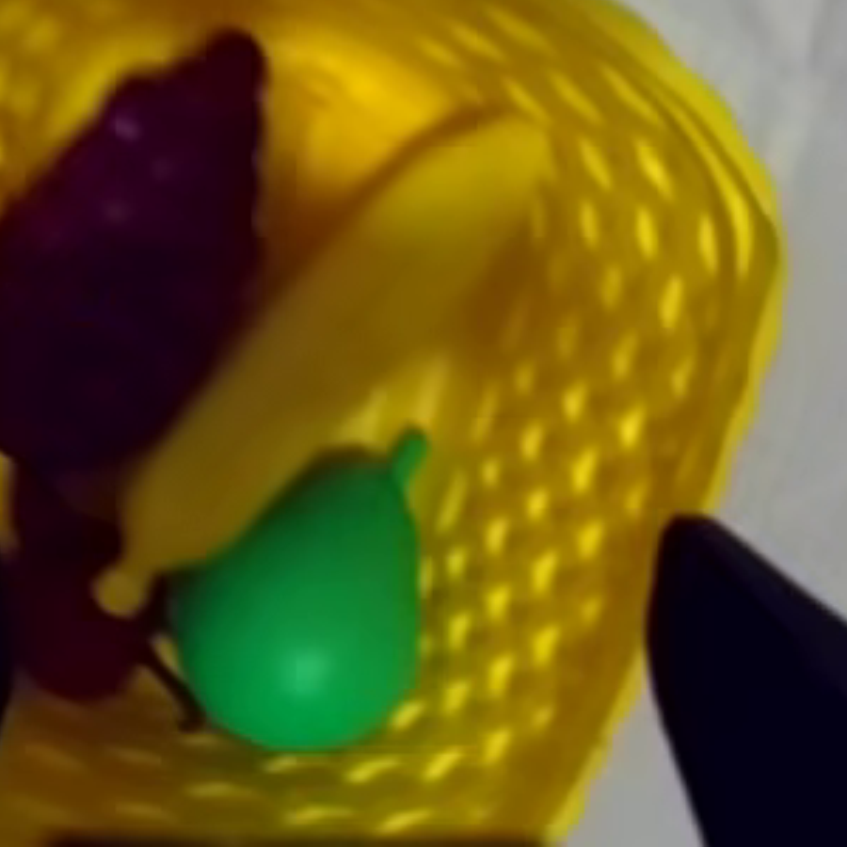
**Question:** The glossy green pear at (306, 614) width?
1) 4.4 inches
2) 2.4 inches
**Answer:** 2) 2.4 inches

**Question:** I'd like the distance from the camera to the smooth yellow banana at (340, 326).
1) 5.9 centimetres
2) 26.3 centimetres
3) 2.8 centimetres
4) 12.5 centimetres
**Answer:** 2) 26.3 centimetres

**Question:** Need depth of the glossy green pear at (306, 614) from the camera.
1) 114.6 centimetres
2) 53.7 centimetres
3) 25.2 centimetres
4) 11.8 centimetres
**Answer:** 3) 25.2 centimetres

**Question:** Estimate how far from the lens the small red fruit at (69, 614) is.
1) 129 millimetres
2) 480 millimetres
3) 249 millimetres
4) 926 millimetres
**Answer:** 3) 249 millimetres

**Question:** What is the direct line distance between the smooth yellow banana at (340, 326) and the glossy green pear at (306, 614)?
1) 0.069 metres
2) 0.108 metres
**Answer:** 1) 0.069 metres

